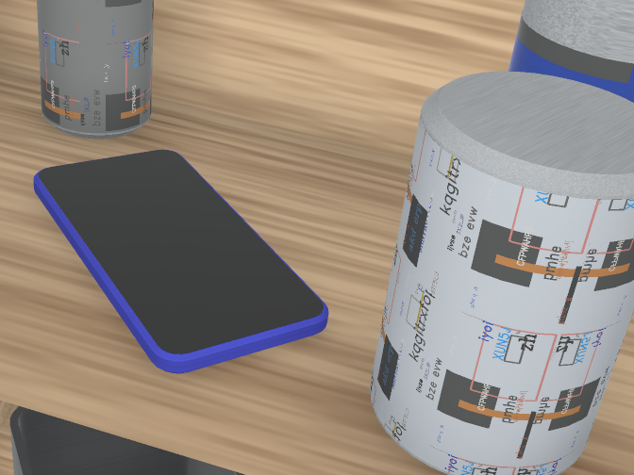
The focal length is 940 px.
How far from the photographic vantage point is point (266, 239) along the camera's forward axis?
1.300 feet

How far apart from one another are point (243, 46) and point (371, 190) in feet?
0.34

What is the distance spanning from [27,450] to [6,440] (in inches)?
3.62

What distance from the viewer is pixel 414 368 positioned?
279mm

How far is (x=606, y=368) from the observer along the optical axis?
274mm

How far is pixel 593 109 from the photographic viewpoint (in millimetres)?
269

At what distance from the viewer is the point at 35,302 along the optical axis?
1.124 ft

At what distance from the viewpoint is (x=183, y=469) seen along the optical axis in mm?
600

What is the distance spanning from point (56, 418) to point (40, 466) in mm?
37

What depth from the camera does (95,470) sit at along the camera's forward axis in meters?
0.58

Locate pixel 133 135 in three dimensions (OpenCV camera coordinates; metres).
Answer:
(-0.090, -0.050, 0.464)

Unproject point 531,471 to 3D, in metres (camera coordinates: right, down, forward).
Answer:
(0.065, 0.071, 0.284)

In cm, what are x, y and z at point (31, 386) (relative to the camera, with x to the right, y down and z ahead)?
(-9.2, 4.8, 30.5)

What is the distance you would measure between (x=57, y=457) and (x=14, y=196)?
21.6 centimetres

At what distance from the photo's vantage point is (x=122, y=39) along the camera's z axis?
1.413 feet

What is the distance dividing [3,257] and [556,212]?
0.22m

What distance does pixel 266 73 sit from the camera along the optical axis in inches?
18.84
